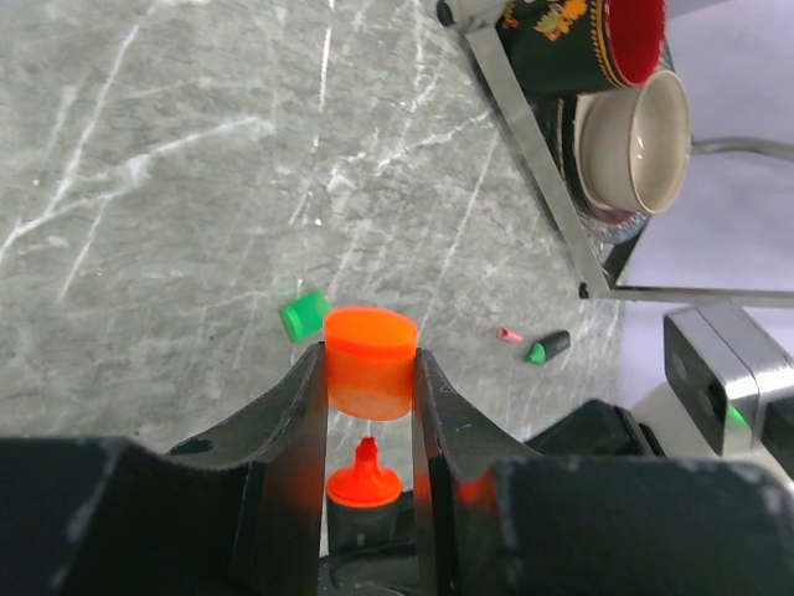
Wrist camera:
> Wedging a spacer between the orange cap at column 370, row 358 and the pink cap at column 509, row 333, should it be placed just right or left of the orange cap at column 370, row 358 in the image?
right
> Viewing this photo the right way up, on which side of the pink cap at column 509, row 333 does the orange cap at column 370, row 358 appear: right or left?
left
> If you ran a tape measure from the lens to each object, which of the orange cap at column 370, row 358 or the green cap at column 304, row 317 would give the larger reading?
the green cap
